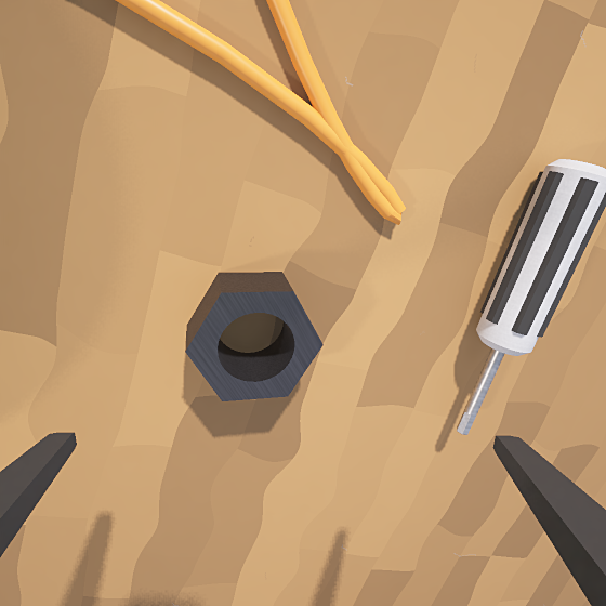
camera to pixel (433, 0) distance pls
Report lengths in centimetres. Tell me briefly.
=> Looks like 13.0cm.
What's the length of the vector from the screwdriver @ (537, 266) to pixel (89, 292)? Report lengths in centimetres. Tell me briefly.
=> Best guess: 15.3cm.
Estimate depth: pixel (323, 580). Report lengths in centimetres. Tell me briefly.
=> Depth: 21.8cm.
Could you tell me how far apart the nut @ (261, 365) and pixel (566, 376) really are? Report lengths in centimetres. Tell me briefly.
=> That's roughly 14.8cm.
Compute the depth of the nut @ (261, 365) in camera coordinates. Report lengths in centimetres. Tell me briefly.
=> Roughly 15.2cm from the viewpoint.
